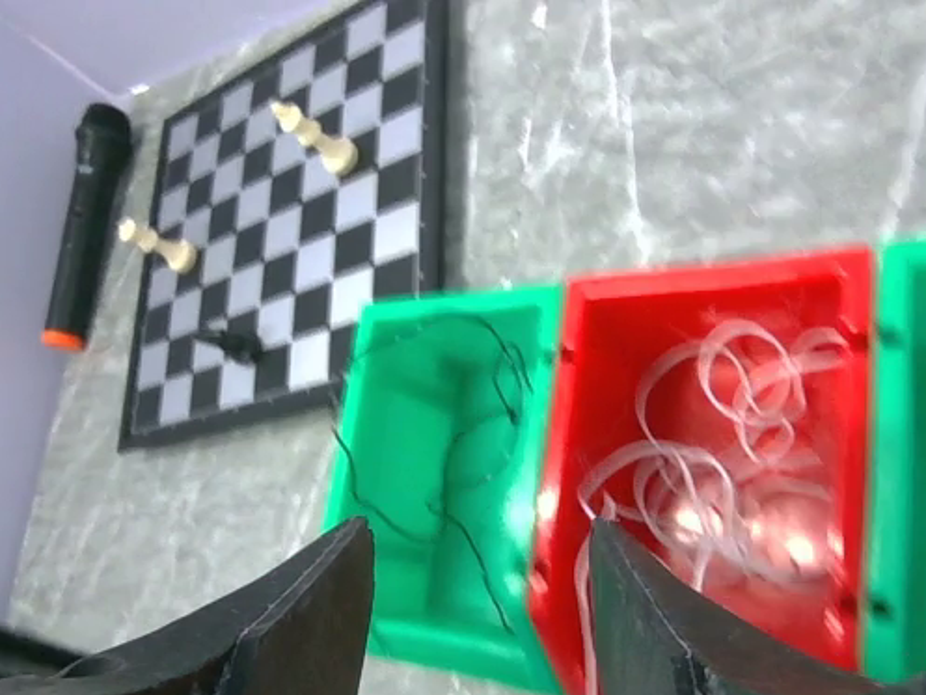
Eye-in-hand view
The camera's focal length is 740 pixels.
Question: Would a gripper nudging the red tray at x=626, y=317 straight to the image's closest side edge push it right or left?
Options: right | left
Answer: right

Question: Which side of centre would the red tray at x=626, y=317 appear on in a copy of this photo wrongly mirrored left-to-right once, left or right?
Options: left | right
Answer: left

